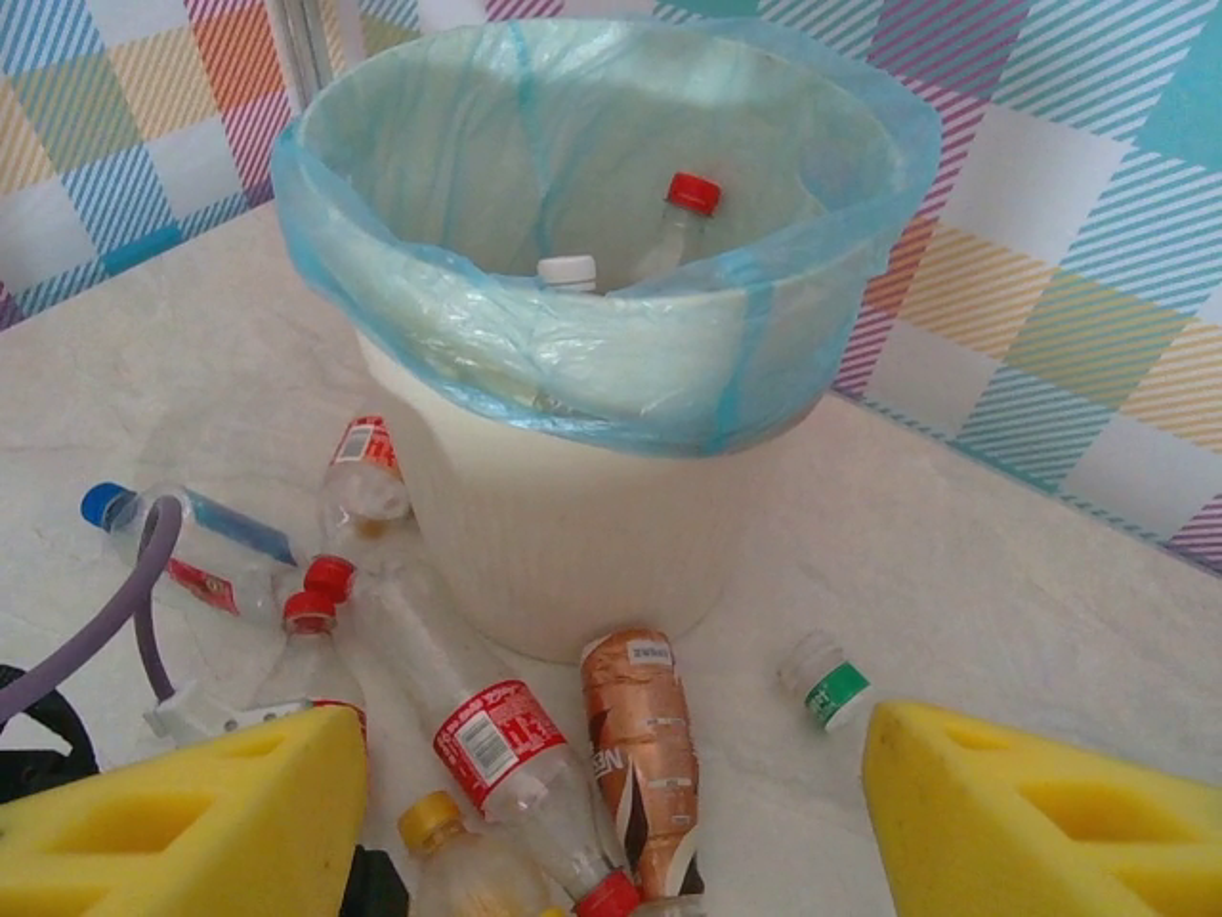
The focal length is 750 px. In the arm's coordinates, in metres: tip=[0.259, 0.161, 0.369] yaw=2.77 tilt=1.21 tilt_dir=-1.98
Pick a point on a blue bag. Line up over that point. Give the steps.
Blue bag: pixel (573, 344)
Going straight down, the gripper lands: below the image
Offset right in the image ≈ -0.005 m
Offset up in the image ≈ 0.163 m
Image right, in the arm's axes = (cos(yaw), sin(yaw)) = (cos(2.77), sin(2.77)) = (-0.932, 0.363)
Image up, in the arm's axes = (-sin(yaw), cos(yaw)) = (-0.363, -0.932)
Move = offset right × image right + offset up × image up = -0.005 × (-0.932, 0.363) + 0.163 × (-0.363, -0.932) = (-0.055, -0.154) m
Goal = tip + move = (0.259, 0.161) + (-0.055, -0.154) = (0.204, 0.007) m
Distance to move = √((-0.055)² + (-0.154)²) = 0.164 m
Lined up before moving (within 0.02 m)? 0.164 ≥ 0.02, so no
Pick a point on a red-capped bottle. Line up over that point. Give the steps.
Red-capped bottle: pixel (692, 191)
Going straight down, the gripper lands: below the image
Offset right in the image ≈ 0.063 m
Offset up in the image ≈ 0.376 m
Image right, in the arm's axes = (cos(yaw), sin(yaw)) = (cos(2.77), sin(2.77)) = (-0.932, 0.363)
Image up, in the arm's axes = (-sin(yaw), cos(yaw)) = (-0.363, -0.932)
Move = offset right × image right + offset up × image up = 0.063 × (-0.932, 0.363) + 0.376 × (-0.363, -0.932) = (-0.195, -0.328) m
Goal = tip + move = (0.259, 0.161) + (-0.195, -0.328) = (0.064, -0.167) m
Distance to move = √((-0.195)² + (-0.328)²) = 0.382 m
Lined up before moving (within 0.02 m)? 0.382 ≥ 0.02, so no
